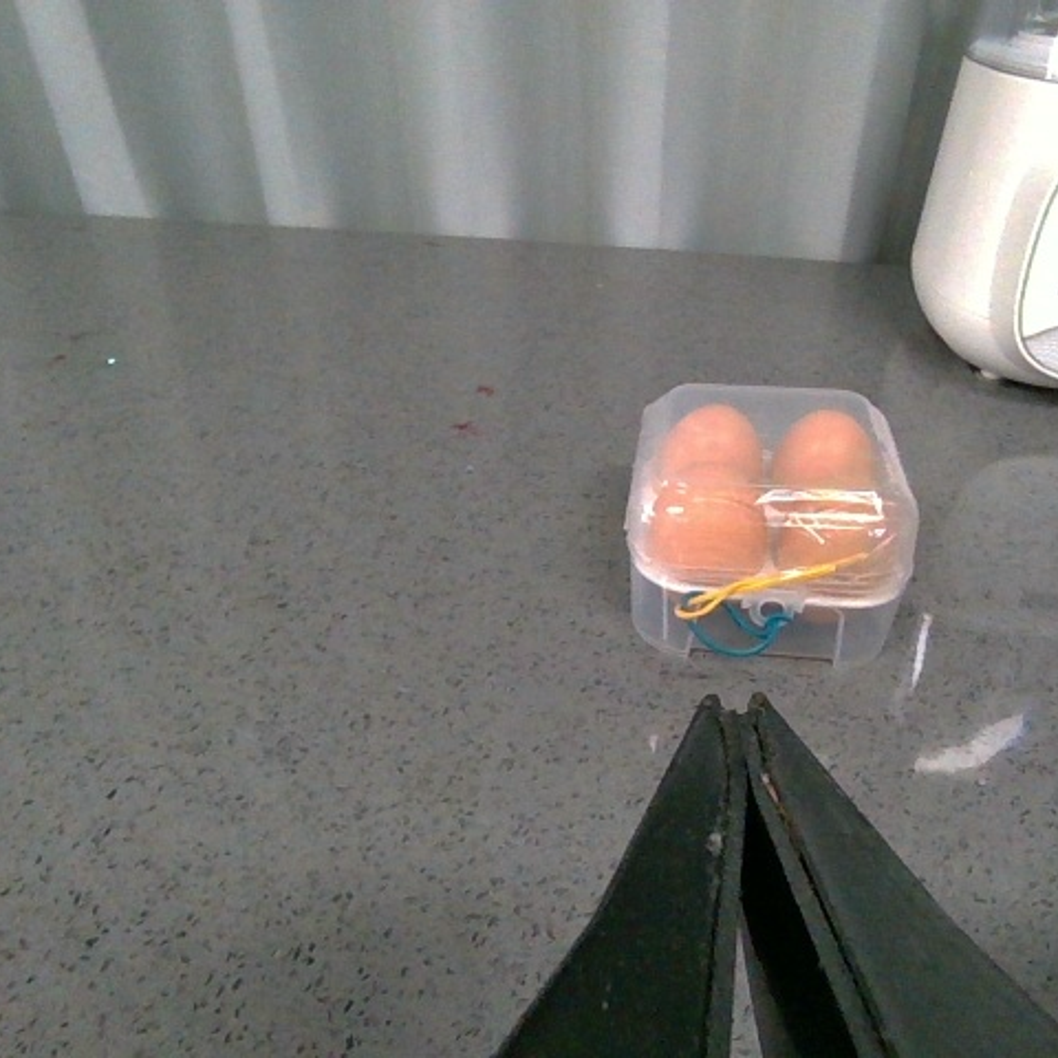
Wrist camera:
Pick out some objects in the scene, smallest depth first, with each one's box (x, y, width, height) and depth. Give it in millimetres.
1. brown egg: [646, 463, 121, 121], 290 mm
2. brown egg: [776, 496, 117, 79], 292 mm
3. clear plastic egg container: [626, 384, 293, 282], 297 mm
4. brown egg: [771, 410, 106, 79], 331 mm
5. brown egg: [655, 403, 108, 80], 335 mm

